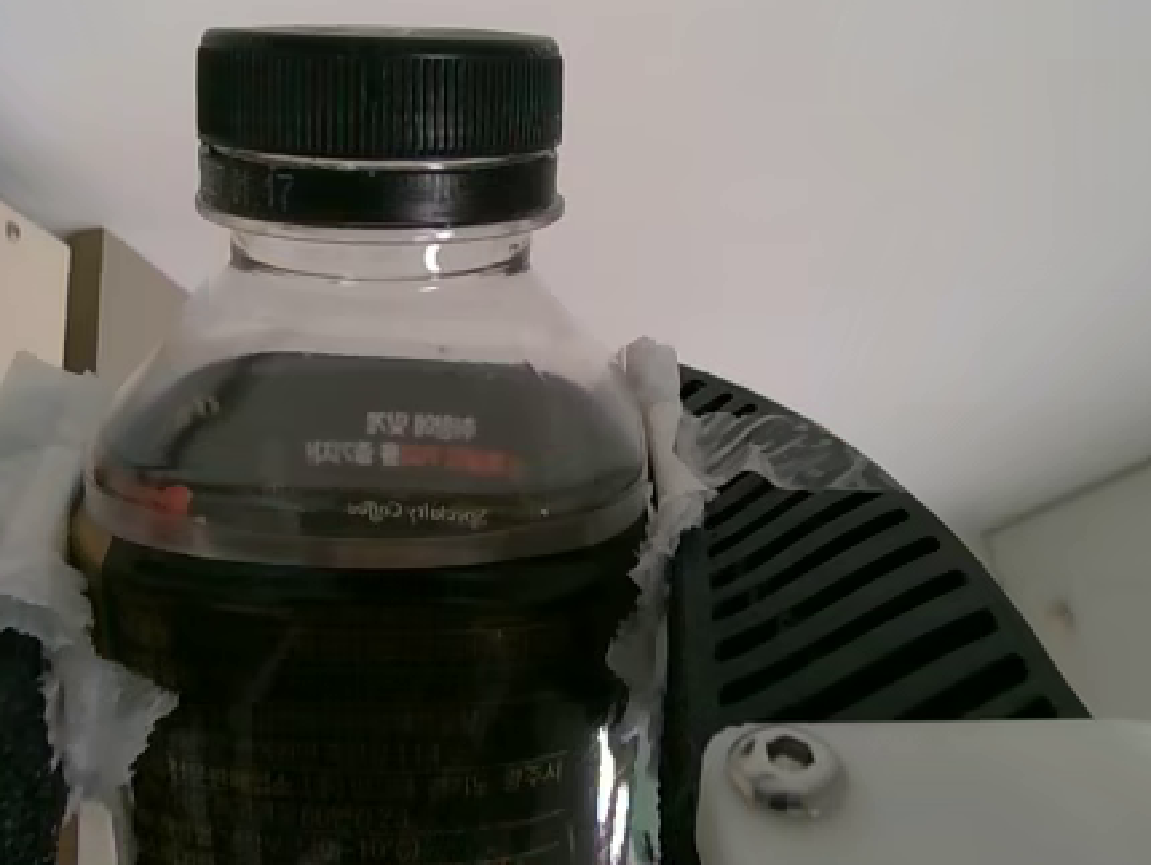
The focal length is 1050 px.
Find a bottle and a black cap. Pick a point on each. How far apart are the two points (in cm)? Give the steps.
Bottle: pixel (301, 593), depth ≈ 8.7 cm
Black cap: pixel (378, 129), depth ≈ 9.4 cm
Difference in the image plane ≈ 4.0 cm
Depth difference = 9.4 - 8.7 = 0.7 cm
Distance = √(difference in the image plane² + depth difference²) = √(4.0² + 0.7²) = 4.1 cm
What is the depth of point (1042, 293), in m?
0.963
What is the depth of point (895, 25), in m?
0.639
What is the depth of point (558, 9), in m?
0.619
